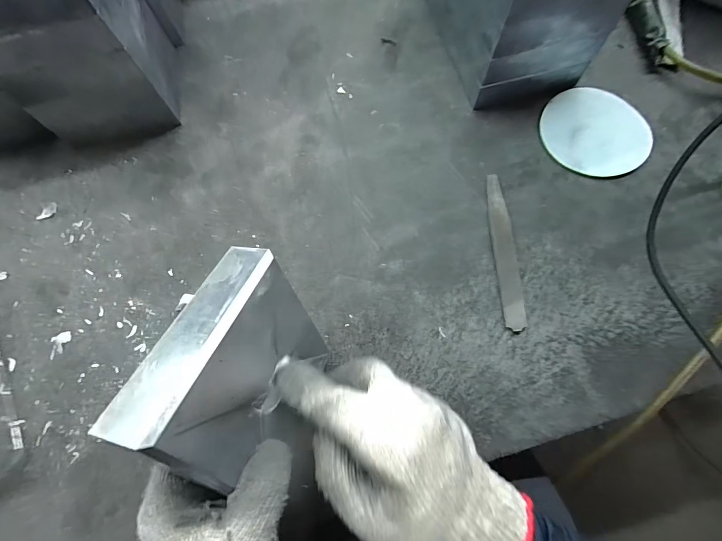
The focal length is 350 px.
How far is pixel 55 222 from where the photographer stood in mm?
393

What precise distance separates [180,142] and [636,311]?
51.6 centimetres

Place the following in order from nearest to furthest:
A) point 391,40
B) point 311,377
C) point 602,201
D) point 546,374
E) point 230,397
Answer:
1. point 230,397
2. point 311,377
3. point 546,374
4. point 602,201
5. point 391,40

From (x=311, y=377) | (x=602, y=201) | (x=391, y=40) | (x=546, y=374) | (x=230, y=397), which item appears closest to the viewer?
(x=230, y=397)

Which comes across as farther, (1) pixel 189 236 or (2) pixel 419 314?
(1) pixel 189 236

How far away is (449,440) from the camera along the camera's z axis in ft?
0.703

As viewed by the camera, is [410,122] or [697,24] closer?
[410,122]

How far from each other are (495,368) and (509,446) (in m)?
0.065

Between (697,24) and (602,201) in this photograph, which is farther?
(697,24)

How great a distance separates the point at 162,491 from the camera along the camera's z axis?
0.700 feet

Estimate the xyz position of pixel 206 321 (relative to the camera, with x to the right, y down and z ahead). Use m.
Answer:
(-0.090, 0.030, 0.205)

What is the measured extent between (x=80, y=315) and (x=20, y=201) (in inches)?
6.54

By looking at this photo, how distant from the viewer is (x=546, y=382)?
321 millimetres

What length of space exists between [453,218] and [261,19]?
38.0cm

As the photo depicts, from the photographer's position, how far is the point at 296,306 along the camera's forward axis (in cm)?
26.6

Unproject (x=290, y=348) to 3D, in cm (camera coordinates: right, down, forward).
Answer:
(-5.2, 5.7, 26.3)

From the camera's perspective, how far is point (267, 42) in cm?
46.5

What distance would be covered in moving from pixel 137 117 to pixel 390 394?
411 millimetres

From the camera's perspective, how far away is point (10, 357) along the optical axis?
0.345 meters

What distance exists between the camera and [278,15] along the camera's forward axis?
481 mm

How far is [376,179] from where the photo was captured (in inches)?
15.52

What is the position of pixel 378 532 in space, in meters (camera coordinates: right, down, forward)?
(0.010, 0.149, 0.201)

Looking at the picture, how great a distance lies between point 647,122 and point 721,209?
0.122 m
